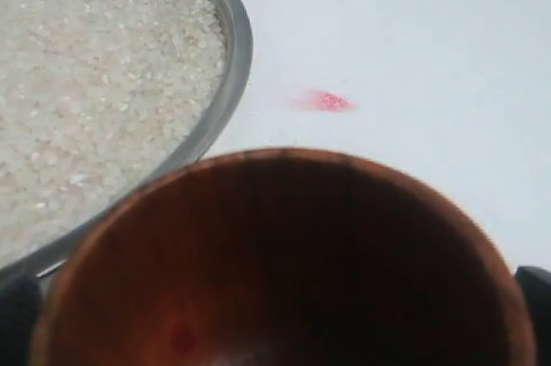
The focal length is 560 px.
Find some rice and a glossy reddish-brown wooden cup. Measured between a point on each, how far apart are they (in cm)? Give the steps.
Rice: pixel (63, 56), depth ~ 20.2 cm
Glossy reddish-brown wooden cup: pixel (280, 311), depth ~ 12.4 cm
Gap across the image ~ 10.4 cm
Depth gap = 20.2 - 12.4 = 7.8 cm
Total distance = sqrt(gap across the image**2 + depth gap**2) = sqrt(10.4**2 + 7.8**2) = 13.0 cm
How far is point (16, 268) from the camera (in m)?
0.14
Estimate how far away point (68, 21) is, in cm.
22.3
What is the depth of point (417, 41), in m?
0.26
